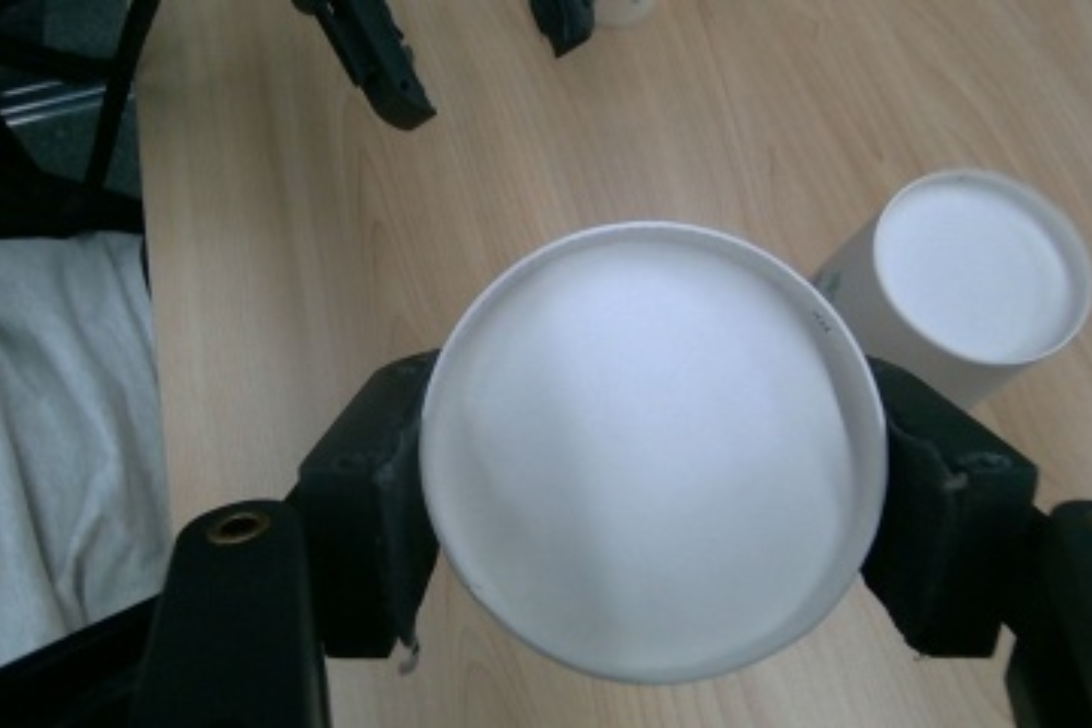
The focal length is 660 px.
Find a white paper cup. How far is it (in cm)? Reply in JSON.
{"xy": [953, 283], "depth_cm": 16.2}
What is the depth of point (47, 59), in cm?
105.2
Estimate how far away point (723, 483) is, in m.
0.079
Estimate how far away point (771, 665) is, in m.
0.293
